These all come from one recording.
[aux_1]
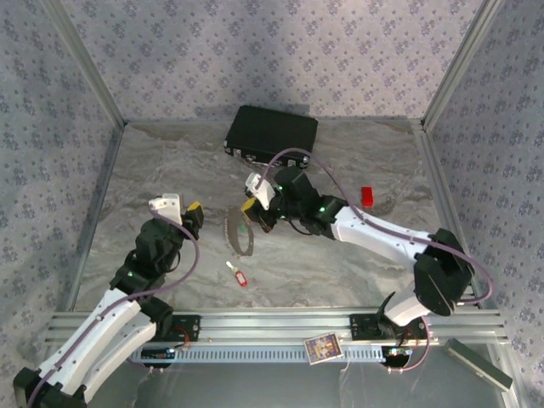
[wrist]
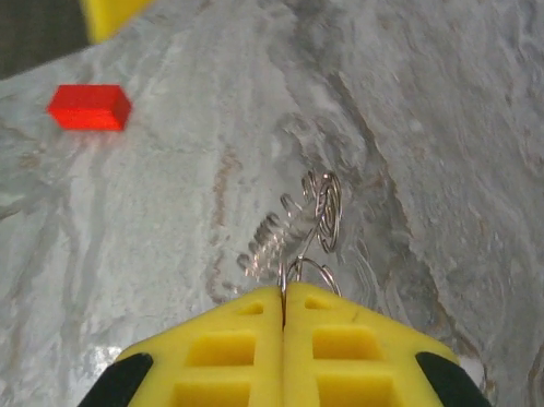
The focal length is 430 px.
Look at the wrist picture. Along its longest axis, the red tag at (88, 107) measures 68 mm.
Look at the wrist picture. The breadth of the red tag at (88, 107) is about 40 mm.
